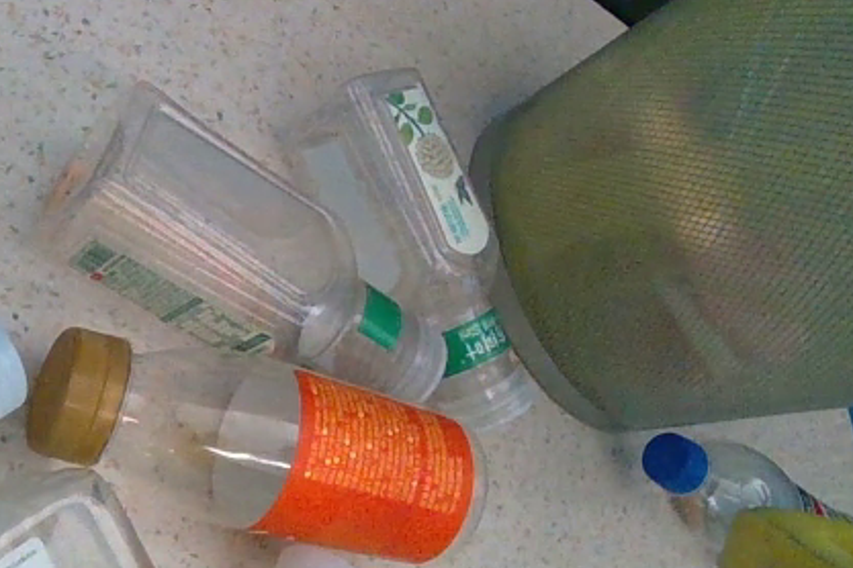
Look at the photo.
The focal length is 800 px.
**Someone behind the camera has a finger on the white-and-green label at pixel (449, 188). Should I tell them to slide it right or left to reach the gold-brown cap at pixel (80, 383)?**
left

**Reading the objects left to right like words in a sentence, does the gold-brown cap at pixel (80, 383) come before or after the white-and-green label at pixel (449, 188)?**
before

**Moving straight from the camera at a steady speed, which of the white-and-green label at pixel (449, 188) or the gold-brown cap at pixel (80, 383) would be reached sooner?**
the gold-brown cap

**Suppose the image is a map with north at the top. Is the red-orange label at pixel (381, 481) north of the gold-brown cap at pixel (80, 383)?**
no

**Is the sign of range_to(the white-and-green label at pixel (449, 188)) minus range_to(the gold-brown cap at pixel (80, 383)) negative or positive?**
positive

